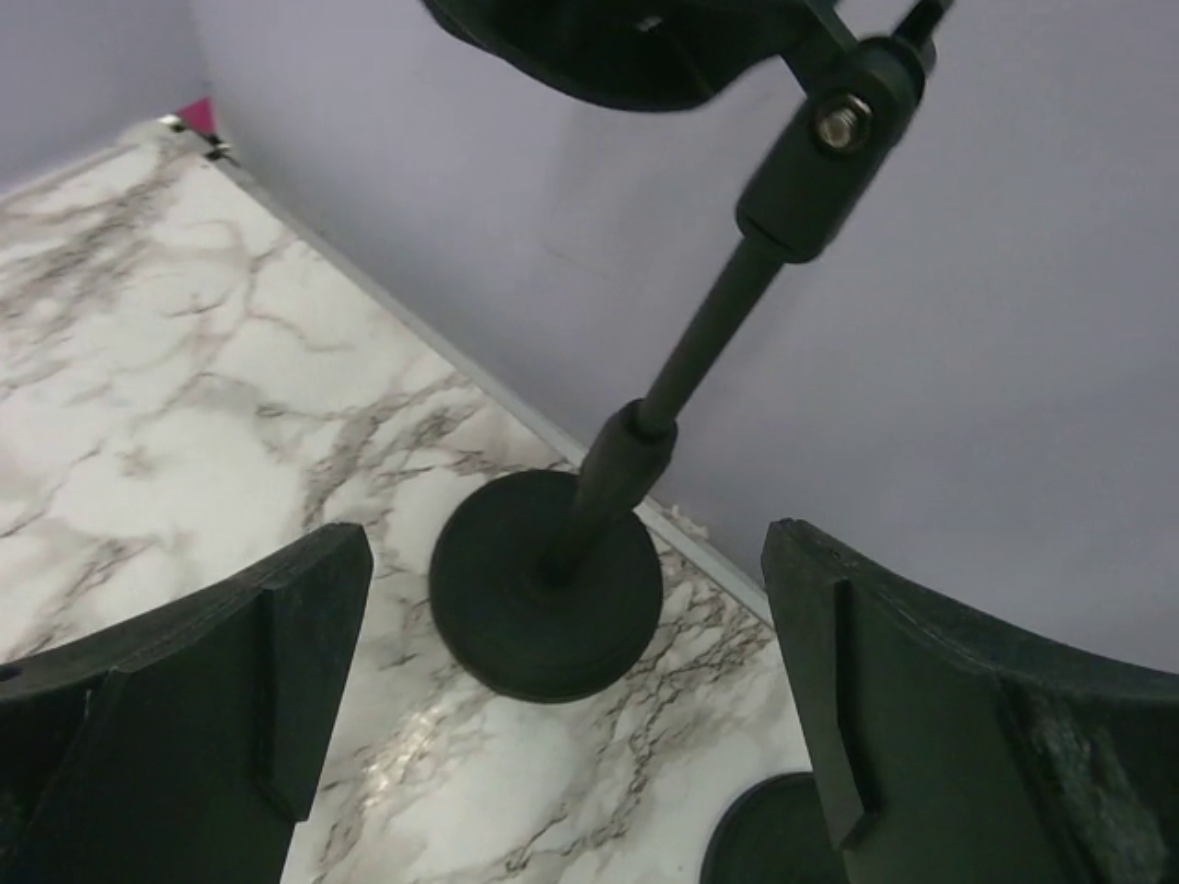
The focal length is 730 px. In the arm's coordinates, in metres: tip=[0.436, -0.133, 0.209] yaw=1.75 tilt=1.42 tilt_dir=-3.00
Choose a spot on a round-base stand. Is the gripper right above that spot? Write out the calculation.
Round-base stand: pixel (542, 643)
Where the gripper would land: (482, 717)
Offset right in the image: about 0.024 m
Offset up in the image: about 0.030 m
Image right, in the arm's axes = (cos(yaw), sin(yaw)) = (cos(1.75), sin(1.75)) = (-0.178, 0.984)
Image up, in the arm's axes = (-sin(yaw), cos(yaw)) = (-0.984, -0.178)
Move = offset right * image right + offset up * image up = 0.024 * (-0.178, 0.984) + 0.030 * (-0.984, -0.178) = (-0.034, 0.018) m
Goal = tip + move = (0.436, -0.133) + (-0.034, 0.018) = (0.402, -0.115) m
Distance to move = sqrt((-0.034)^2 + 0.018^2) = 0.038 m
Lined up (within 0.02 m)? 0.038 >= 0.02, so no
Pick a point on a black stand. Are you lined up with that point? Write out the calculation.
Black stand: pixel (546, 581)
Where the gripper would land: (482, 717)
Offset right in the image: about 0.023 m
Offset up in the image: about 0.057 m
Image right, in the arm's axes = (cos(yaw), sin(yaw)) = (cos(1.75), sin(1.75)) = (-0.178, 0.984)
Image up, in the arm's axes = (-sin(yaw), cos(yaw)) = (-0.984, -0.178)
Move = offset right * image right + offset up * image up = 0.023 * (-0.178, 0.984) + 0.057 * (-0.984, -0.178) = (-0.060, 0.012) m
Goal = tip + move = (0.436, -0.133) + (-0.060, 0.012) = (0.376, -0.121) m
Distance to move = sqrt((-0.060)^2 + 0.012^2) = 0.061 m
Lined up (within 0.02 m)? 0.061 >= 0.02, so no
